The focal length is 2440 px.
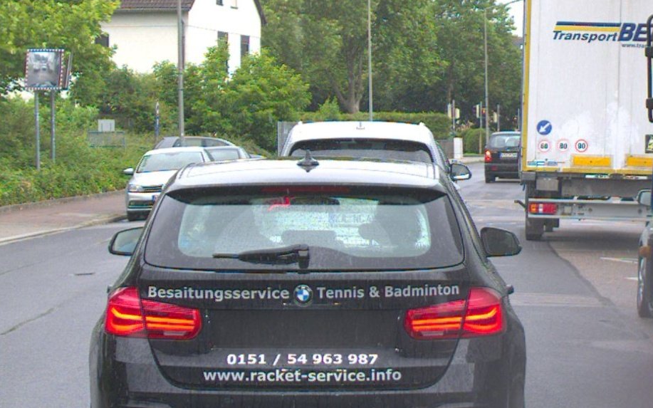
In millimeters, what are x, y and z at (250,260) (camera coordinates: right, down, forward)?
(-301, 224, 9634)

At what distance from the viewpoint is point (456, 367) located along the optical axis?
29.9ft

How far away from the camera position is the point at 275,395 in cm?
911

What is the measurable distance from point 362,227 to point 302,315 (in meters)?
0.41

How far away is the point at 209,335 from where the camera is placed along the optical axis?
360 inches

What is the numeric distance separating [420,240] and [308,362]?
0.76 metres

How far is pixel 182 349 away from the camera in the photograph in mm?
9137

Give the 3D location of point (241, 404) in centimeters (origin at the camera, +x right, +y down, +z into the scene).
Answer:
(-32, 74, 910)

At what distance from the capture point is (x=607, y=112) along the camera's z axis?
32.3 metres

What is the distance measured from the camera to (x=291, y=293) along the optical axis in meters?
9.02

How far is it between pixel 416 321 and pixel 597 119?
23.4 m

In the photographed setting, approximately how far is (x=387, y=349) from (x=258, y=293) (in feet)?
1.73

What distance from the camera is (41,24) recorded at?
2202 inches

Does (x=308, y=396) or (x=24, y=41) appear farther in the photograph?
(x=24, y=41)

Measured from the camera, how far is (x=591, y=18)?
106 ft

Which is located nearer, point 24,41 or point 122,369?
point 122,369

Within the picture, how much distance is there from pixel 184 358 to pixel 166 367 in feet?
0.24

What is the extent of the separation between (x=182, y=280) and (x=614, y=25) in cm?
2363

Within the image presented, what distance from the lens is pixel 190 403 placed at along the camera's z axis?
29.9 ft

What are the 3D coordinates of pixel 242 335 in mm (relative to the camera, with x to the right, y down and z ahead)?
(-313, 488, 9109)
